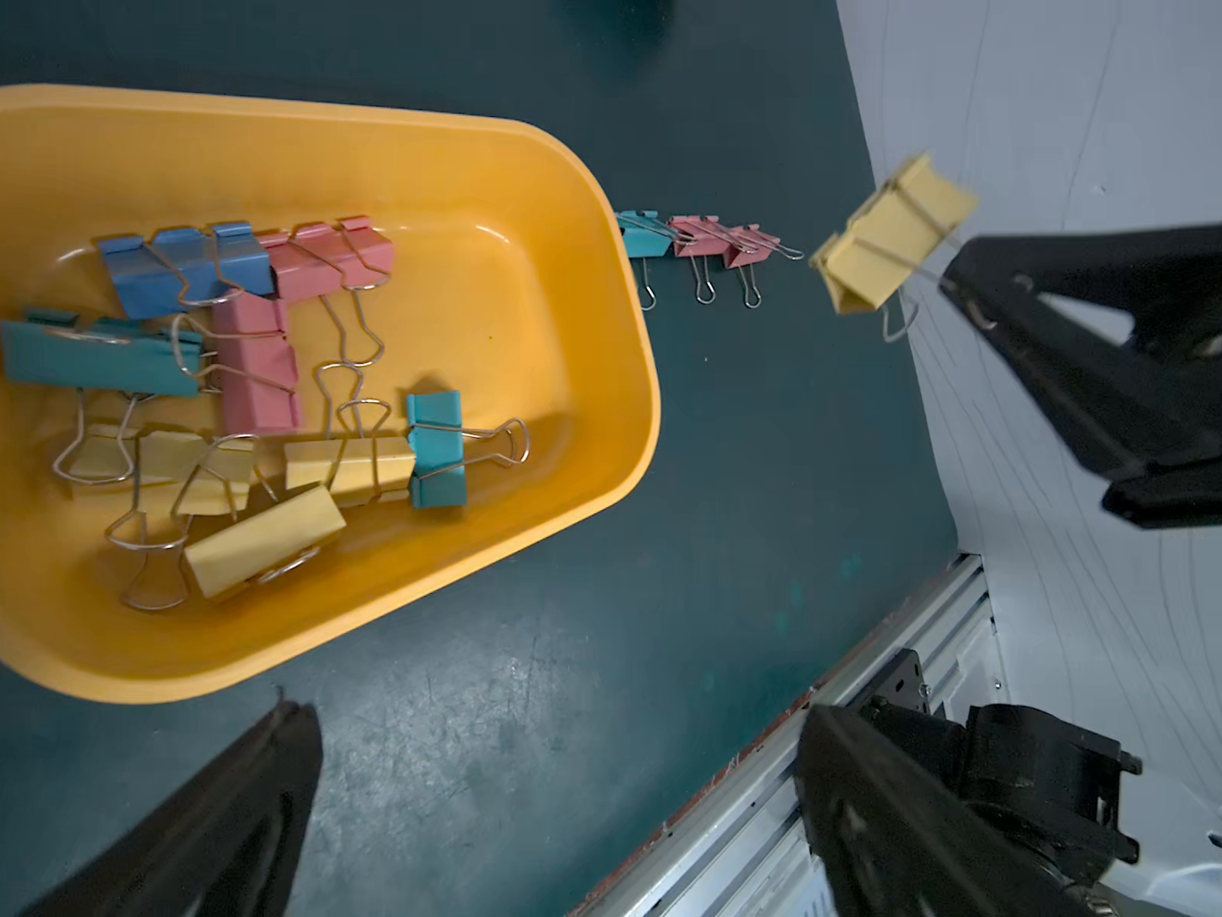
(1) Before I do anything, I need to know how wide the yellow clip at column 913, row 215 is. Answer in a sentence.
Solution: It measures about 2.7 cm.
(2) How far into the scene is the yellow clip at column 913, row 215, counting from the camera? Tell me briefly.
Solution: Around 17.7 cm.
